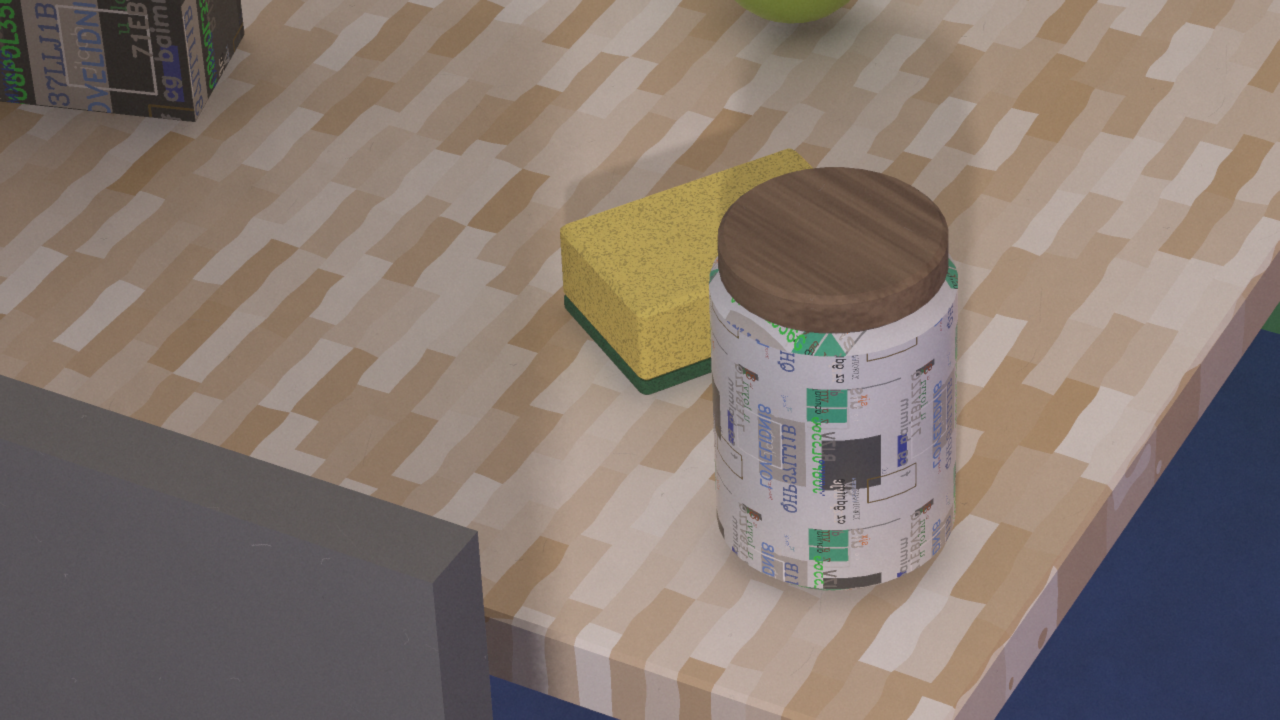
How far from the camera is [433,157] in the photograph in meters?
1.555

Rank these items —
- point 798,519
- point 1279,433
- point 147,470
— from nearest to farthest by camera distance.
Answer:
point 147,470, point 798,519, point 1279,433

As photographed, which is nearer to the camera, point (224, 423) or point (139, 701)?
point (139, 701)

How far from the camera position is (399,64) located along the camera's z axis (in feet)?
5.270

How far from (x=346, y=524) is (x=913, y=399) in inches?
15.98

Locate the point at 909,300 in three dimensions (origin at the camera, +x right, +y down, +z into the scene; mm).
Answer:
(84, -19, 1281)

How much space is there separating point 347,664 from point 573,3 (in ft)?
2.391

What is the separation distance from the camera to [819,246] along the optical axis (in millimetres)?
1293

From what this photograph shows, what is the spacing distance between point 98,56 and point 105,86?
14 mm

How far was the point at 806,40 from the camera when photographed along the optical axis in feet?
5.279

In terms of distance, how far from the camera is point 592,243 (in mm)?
1444

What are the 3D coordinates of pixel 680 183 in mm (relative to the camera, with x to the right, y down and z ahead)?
(15, -66, 1535)

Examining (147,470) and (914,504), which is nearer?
(147,470)

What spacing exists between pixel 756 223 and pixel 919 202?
53 millimetres

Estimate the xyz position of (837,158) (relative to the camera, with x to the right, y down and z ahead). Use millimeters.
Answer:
(75, -76, 1544)

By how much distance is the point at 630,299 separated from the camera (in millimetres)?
1418

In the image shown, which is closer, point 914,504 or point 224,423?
point 914,504

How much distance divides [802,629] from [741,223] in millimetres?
136

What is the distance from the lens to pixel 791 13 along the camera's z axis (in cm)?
159.7

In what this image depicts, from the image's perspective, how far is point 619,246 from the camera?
1442 mm

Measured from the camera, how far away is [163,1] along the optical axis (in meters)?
1.547

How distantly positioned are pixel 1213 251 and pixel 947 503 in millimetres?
197

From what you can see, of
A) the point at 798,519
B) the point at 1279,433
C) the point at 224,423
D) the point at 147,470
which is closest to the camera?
the point at 147,470
